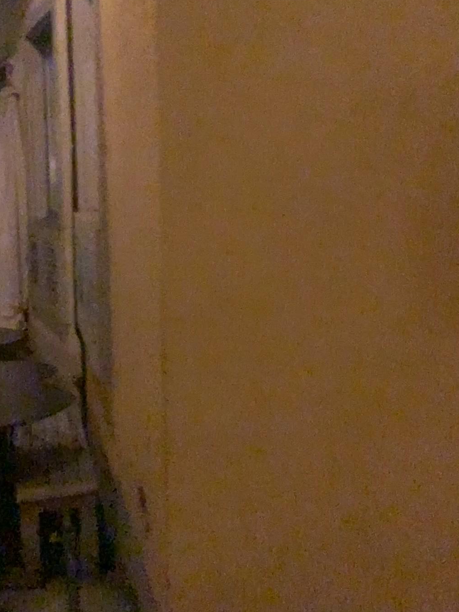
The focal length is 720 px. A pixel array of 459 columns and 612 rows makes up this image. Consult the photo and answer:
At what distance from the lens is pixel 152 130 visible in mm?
1897

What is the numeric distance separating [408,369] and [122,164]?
1.53m

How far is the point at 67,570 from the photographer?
3.17 metres

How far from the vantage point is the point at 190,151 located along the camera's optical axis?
1.88m

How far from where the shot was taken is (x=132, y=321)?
9.51 feet

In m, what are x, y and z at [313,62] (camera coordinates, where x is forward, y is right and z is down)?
(1.80, 0.21, -0.62)

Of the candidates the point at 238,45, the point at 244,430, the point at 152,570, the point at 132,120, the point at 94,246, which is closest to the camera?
the point at 238,45

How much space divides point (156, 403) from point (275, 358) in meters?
0.38

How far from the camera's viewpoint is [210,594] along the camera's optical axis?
6.92 feet

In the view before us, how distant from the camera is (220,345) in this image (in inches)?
77.6

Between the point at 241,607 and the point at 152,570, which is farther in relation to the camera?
the point at 152,570

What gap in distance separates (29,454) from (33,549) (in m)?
0.54

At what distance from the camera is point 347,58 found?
5.88 ft

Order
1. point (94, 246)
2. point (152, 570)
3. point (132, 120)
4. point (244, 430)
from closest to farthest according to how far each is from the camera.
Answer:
point (244, 430), point (152, 570), point (132, 120), point (94, 246)

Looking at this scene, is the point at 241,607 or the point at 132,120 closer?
the point at 241,607

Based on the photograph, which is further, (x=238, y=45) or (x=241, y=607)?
(x=241, y=607)

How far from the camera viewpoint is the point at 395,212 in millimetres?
1855

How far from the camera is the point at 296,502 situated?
2.03 meters

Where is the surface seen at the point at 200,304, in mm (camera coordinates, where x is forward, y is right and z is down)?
(1955, -78, -5)

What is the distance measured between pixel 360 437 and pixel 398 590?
45cm

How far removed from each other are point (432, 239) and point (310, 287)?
13.4 inches

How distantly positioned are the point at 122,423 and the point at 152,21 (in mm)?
1712

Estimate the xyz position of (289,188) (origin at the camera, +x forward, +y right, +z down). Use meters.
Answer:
(1.87, 0.16, -0.31)
